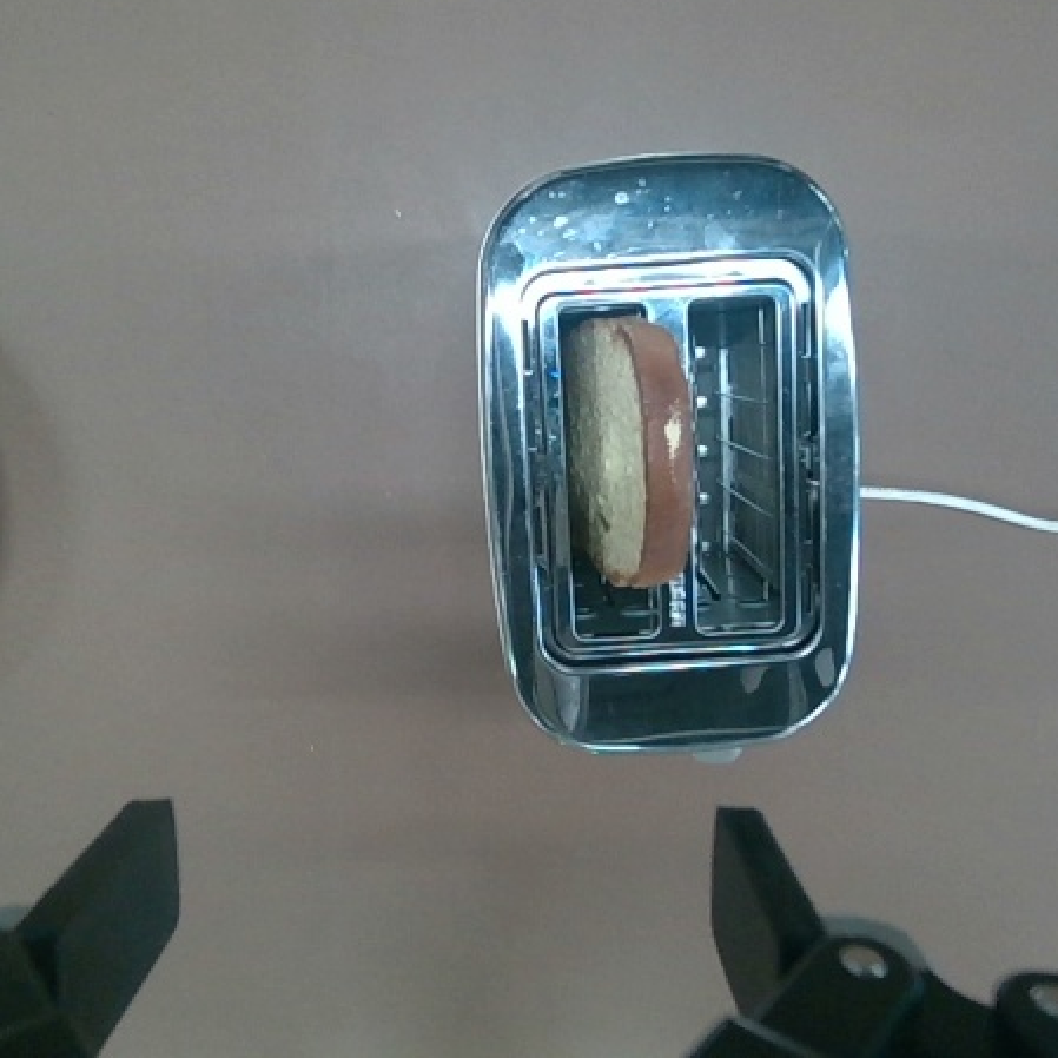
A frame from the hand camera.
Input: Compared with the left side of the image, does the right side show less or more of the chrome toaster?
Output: more
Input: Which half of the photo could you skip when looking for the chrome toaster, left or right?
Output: left
